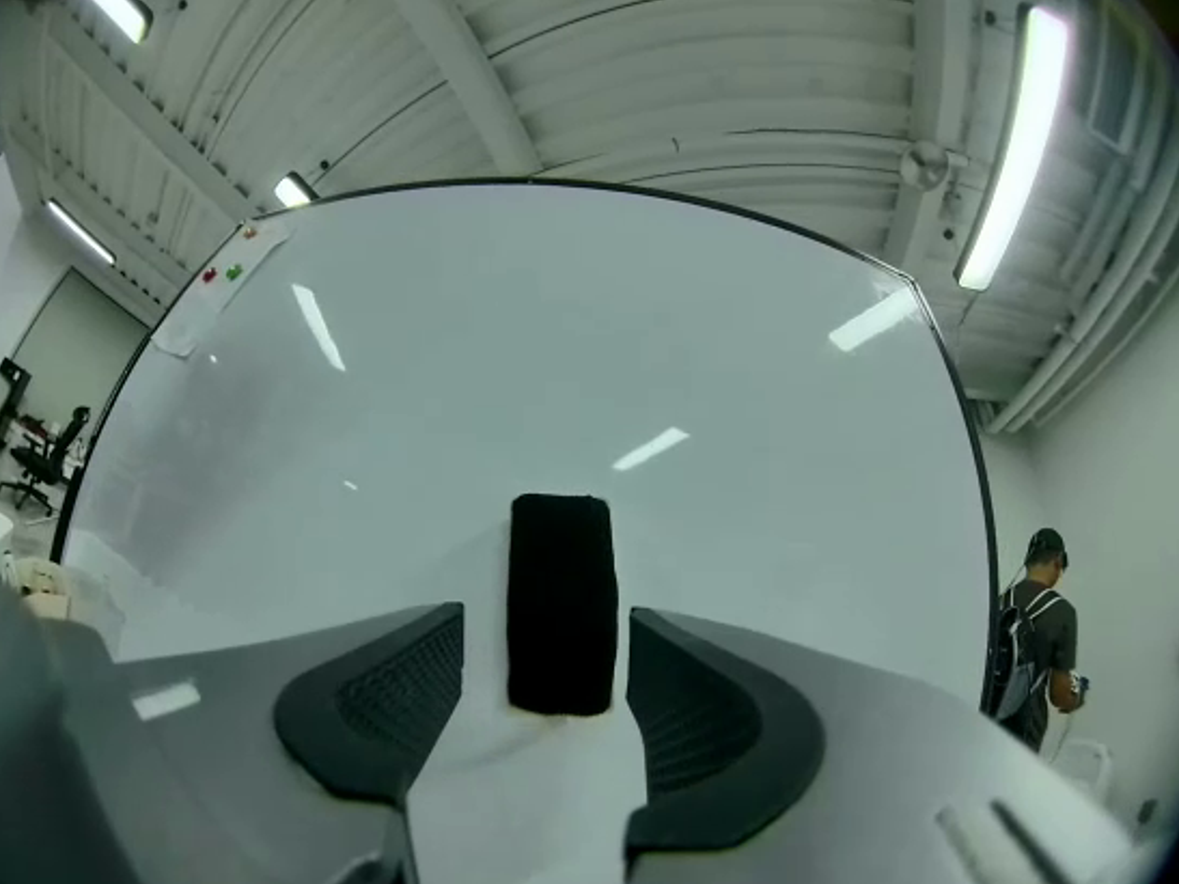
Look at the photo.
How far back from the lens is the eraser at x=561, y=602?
15.7 centimetres

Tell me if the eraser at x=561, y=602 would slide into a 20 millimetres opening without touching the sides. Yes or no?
no

